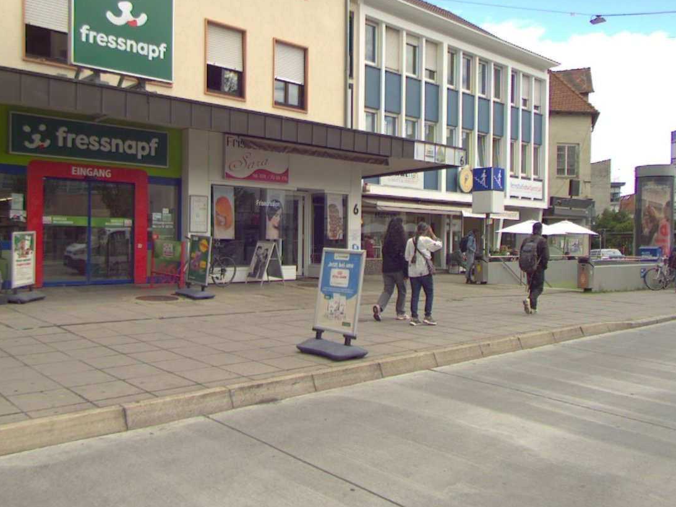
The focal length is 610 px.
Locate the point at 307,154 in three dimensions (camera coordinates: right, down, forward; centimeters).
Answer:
(-83, -251, 1611)

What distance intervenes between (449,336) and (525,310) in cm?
413

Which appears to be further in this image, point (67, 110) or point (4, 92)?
point (67, 110)

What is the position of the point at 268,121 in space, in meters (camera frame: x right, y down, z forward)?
(-1.48, -2.68, 12.84)

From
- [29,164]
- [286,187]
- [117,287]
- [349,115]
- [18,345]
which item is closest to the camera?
[18,345]

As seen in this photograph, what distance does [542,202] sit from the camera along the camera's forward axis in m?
31.1

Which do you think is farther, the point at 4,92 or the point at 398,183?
the point at 398,183

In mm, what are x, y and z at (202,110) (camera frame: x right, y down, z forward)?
(-2624, -2664, 11629)

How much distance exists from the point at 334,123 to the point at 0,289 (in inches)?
308

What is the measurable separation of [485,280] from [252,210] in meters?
8.03

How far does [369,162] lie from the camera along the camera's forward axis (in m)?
18.8

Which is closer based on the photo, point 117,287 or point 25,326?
point 25,326

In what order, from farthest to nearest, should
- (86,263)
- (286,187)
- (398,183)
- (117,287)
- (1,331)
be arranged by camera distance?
(398,183) → (286,187) → (86,263) → (117,287) → (1,331)

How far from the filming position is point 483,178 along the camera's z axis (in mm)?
21063

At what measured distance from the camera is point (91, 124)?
12.0 metres

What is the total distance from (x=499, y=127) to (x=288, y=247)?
48.7 feet

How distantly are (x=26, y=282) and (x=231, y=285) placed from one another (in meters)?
4.59

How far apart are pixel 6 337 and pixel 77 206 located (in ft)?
39.8

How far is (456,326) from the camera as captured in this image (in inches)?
374

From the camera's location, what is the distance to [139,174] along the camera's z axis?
1298 centimetres

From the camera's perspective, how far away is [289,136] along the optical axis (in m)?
13.3

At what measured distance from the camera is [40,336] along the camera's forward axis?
7.10 meters

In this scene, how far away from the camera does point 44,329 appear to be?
24.6ft
